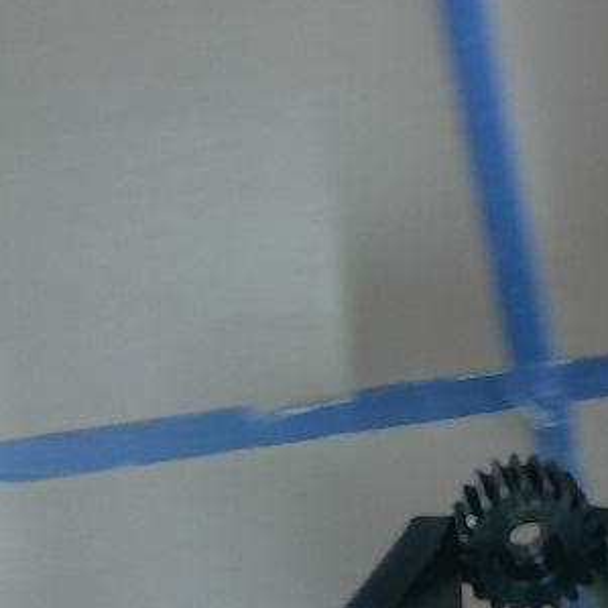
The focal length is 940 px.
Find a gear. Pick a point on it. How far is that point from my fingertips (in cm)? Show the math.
Where the fingertips would meet: at (515, 561), depth ≈ 16.0 cm
Gear: at (525, 519), depth ≈ 14.2 cm
Forward = object depth − fingertip depth = 14.2 − 16.0 = -1.8 cm
Right of the fingertips ≈ 0.0 cm
Down from the fingertips ≈ -1.3 cm
Distance = √(forward² + right² + down²) = √((-1.8)² + 0.0² + (-1.3)²) = 2.2 cm
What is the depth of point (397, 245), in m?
0.20
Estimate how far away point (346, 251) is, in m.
0.20
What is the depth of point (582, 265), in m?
0.21
